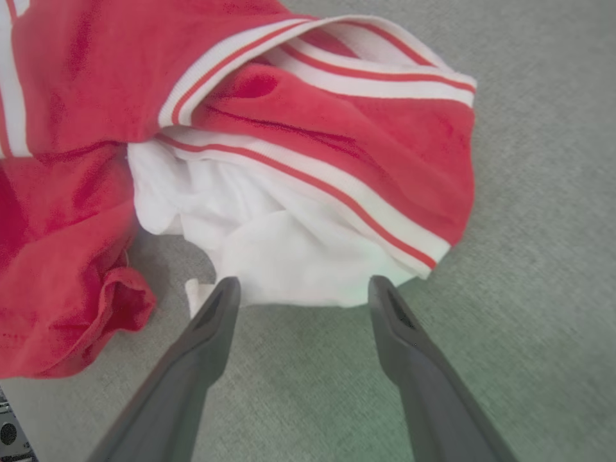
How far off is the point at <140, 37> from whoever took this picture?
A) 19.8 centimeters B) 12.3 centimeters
B
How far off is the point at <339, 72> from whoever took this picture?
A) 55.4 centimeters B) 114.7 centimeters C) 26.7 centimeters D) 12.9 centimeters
D
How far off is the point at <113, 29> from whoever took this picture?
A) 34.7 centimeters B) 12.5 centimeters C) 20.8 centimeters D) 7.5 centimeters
B
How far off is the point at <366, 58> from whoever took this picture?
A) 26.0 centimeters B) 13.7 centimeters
B
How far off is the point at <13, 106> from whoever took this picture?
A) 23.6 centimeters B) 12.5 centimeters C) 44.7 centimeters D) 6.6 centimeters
B
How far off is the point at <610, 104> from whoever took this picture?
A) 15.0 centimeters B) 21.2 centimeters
A
